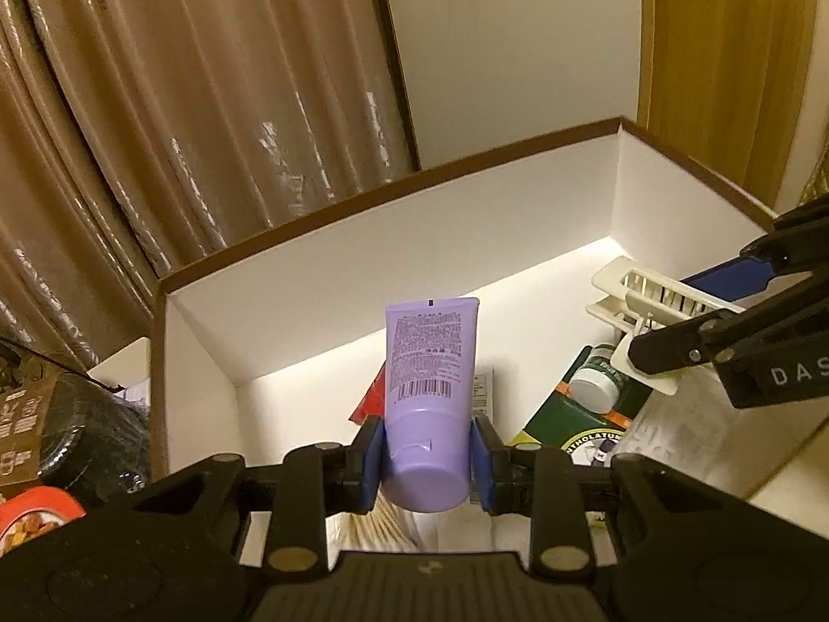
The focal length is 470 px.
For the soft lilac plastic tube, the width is 0.028 m.
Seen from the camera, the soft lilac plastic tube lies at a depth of 0.179 m.
